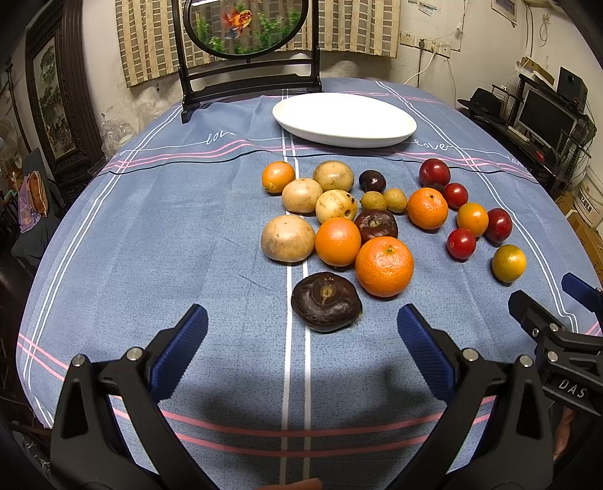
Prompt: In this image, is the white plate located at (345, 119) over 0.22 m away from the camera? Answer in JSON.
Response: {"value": true}

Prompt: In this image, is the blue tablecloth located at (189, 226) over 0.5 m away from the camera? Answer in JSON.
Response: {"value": false}

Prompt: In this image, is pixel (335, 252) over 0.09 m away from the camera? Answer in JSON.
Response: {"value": true}

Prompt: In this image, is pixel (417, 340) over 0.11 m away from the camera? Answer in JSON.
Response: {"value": false}

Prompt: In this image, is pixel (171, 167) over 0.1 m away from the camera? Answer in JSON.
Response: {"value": true}

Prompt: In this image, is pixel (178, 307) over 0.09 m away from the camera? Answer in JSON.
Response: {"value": true}

